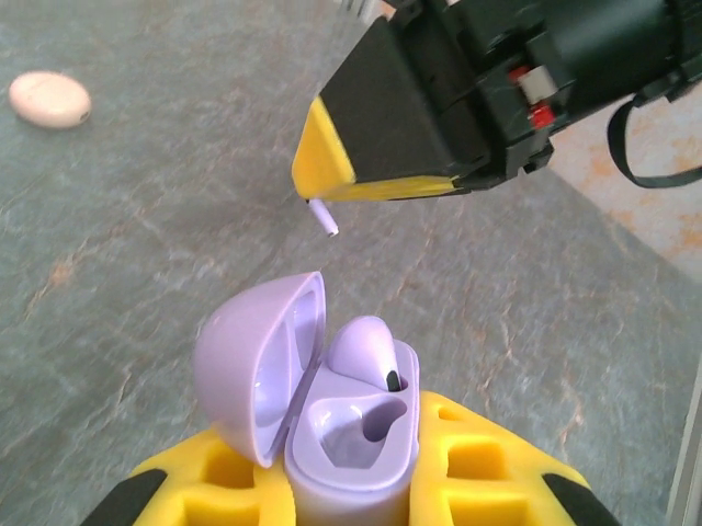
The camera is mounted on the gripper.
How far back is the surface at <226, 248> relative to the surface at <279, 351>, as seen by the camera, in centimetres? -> 22.9 cm.
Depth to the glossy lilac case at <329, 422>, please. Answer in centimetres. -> 7.0 cm.
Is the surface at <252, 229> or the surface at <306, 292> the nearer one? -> The surface at <306, 292>.
